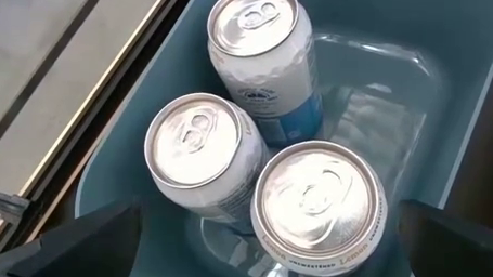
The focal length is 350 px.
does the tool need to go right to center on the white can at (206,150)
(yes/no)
No.

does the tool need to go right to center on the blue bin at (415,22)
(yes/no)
Yes.

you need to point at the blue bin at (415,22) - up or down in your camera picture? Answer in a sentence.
To aim directly at the blue bin at (415,22), the end effector must shift, in its own camera frame, up.

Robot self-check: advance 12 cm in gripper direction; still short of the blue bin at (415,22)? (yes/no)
Yes.

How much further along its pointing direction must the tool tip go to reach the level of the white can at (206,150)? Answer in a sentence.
The fingertips would draw level with the white can at (206,150) after a forward move of 7.5 cm.

